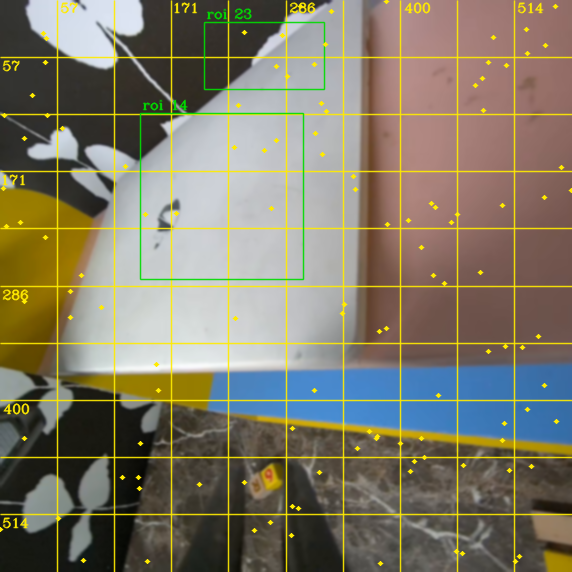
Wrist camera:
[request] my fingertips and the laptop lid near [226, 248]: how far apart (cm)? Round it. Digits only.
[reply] 12
